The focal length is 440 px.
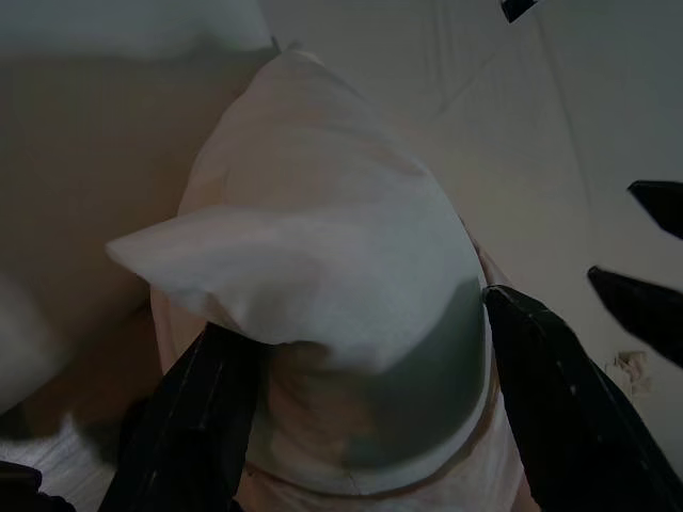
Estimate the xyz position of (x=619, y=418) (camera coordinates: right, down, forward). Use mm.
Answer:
(42, 25, 67)

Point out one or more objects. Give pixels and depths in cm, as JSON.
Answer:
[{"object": "pillow", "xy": [321, 277], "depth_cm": 7.3}]

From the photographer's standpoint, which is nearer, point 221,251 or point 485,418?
point 221,251

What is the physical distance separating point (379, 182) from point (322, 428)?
0.175ft

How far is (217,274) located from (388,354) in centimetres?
3.6

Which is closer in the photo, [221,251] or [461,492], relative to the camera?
[221,251]

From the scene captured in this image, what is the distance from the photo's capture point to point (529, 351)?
8.2 centimetres

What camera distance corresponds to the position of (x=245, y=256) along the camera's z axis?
2.73 inches

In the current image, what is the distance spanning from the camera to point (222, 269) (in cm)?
6.9

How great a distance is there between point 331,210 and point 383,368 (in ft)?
0.105

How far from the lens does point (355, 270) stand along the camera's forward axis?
7.6 cm

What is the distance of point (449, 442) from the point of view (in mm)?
98

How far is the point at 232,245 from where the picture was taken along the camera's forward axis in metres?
0.068

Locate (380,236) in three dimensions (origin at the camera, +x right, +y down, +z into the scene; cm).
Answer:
(0.7, -0.3, 8.2)

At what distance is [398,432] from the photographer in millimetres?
92

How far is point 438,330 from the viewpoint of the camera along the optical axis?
0.090 metres

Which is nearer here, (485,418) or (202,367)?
(202,367)

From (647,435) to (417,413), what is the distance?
41 millimetres
